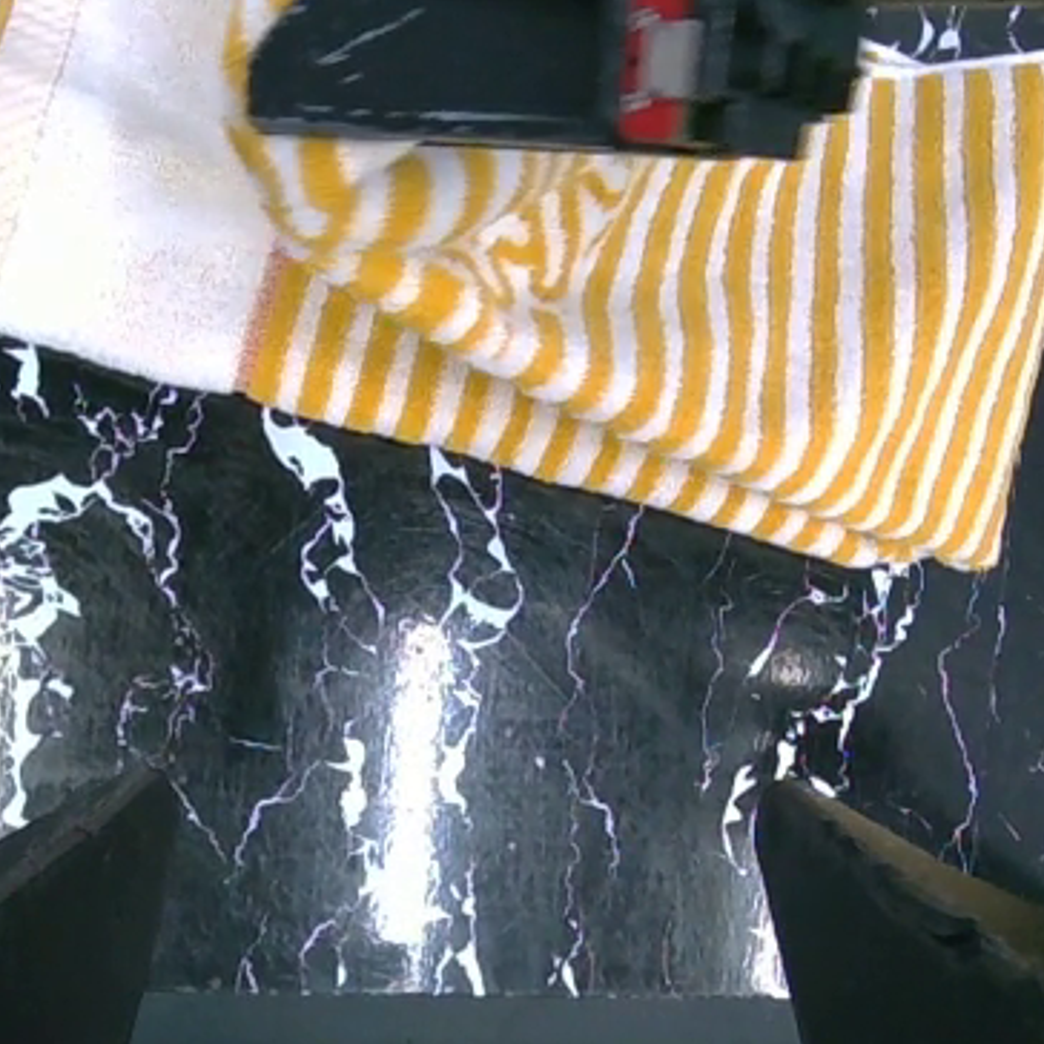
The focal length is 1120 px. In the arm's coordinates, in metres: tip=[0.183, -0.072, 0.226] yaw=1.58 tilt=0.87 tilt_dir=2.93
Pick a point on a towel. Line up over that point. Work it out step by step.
Towel: at (784, 354)
Where the gripper would land: (301, 699)
Gap right in the image: about 0.151 m
Gap up in the image: about 0.114 m
Image right, in the arm's axes = (cos(yaw), sin(yaw)) = (cos(1.58), sin(1.58)) = (-0.009, 1.000)
Image up, in the arm's axes = (-sin(yaw), cos(yaw)) = (-1.000, -0.009)
Move = gap right * image right + gap up * image up = 0.151 * (-0.009, 1.000) + 0.114 * (-1.000, -0.009) = (-0.115, 0.150) m
Target = tip + move = (0.183, -0.072) + (-0.115, 0.150) = (0.068, 0.078) m
Length of the move = sqrt((-0.115)^2 + 0.150^2) = 0.189 m
Lined up before the move (within 0.02 m)? 0.189 >= 0.02, so no
